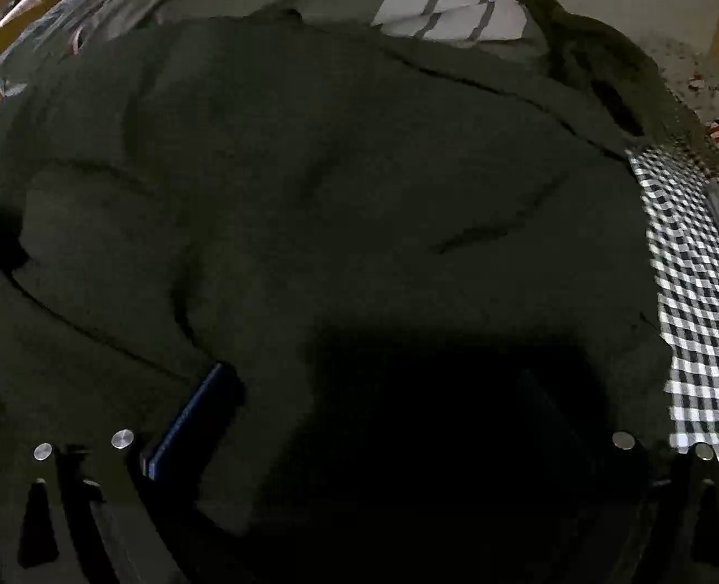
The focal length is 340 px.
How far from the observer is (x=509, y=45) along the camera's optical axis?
0.285 m

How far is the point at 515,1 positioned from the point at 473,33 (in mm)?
105

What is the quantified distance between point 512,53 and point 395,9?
144 millimetres

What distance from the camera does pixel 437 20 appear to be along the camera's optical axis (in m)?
0.274

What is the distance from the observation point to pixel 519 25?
0.273 meters

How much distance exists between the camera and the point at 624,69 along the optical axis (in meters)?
0.234

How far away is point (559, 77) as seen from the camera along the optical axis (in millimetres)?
298

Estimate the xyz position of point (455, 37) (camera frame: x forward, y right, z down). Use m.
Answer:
(0.285, 0.104, -0.282)

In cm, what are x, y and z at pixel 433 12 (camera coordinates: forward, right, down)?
(26.9, 7.8, -30.4)

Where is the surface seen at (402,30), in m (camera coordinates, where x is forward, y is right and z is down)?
(0.280, 0.043, -0.280)

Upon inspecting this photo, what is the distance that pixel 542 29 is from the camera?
0.932ft

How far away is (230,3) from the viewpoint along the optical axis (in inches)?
10.16

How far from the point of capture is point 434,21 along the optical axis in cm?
27.4

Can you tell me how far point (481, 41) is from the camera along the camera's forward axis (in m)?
0.286
